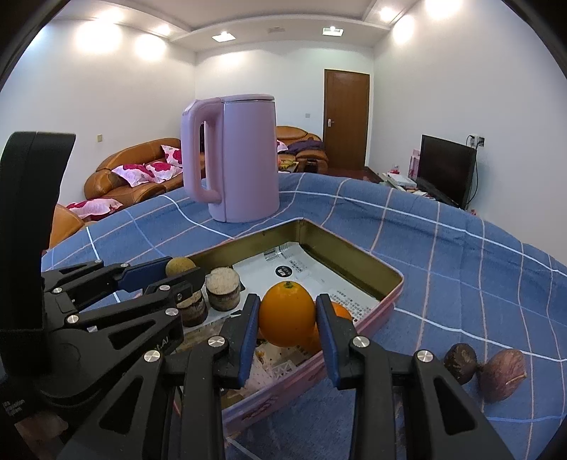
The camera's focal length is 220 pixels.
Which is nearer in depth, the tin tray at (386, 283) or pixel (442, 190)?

The tin tray at (386, 283)

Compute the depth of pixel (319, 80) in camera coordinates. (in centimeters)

321.6 cm

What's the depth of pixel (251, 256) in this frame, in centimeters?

25.1 cm

